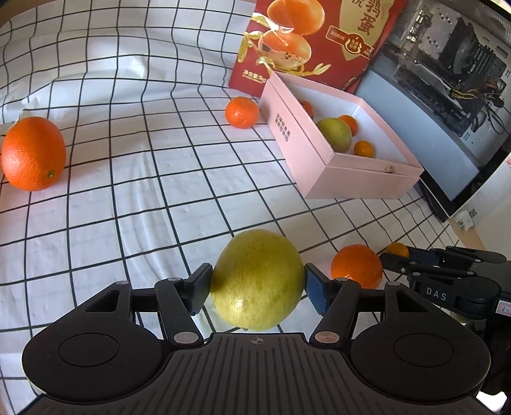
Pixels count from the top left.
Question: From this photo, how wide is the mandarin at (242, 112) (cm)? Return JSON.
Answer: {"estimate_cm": 4.6}

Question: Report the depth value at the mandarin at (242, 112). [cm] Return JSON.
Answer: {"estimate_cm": 28.8}

